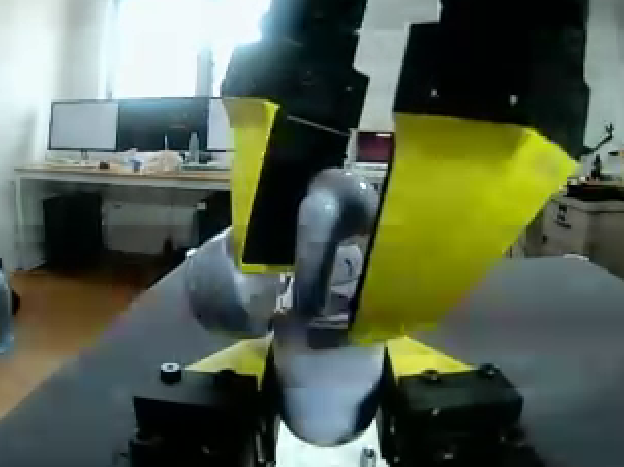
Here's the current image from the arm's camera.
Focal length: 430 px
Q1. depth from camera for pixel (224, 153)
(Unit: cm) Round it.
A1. 247cm

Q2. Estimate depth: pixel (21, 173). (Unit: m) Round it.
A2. 2.22m

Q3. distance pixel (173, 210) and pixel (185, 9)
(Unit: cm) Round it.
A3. 146cm

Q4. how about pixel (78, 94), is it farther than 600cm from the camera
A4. no

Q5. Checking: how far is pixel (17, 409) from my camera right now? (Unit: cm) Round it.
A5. 25cm

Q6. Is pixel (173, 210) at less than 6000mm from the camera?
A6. yes

